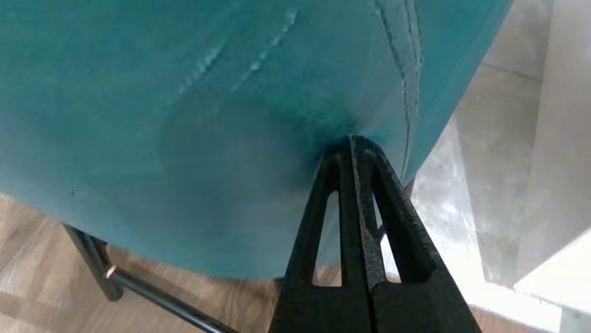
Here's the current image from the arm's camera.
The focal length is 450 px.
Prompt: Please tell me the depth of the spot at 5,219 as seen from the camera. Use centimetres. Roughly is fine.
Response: 88 cm

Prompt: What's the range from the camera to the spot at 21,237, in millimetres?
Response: 861 mm

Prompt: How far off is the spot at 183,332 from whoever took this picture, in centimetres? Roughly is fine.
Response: 76 cm

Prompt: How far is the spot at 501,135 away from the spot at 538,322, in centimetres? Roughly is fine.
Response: 40 cm

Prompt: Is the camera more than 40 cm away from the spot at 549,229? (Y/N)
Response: Y

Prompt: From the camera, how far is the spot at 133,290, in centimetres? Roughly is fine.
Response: 79 cm

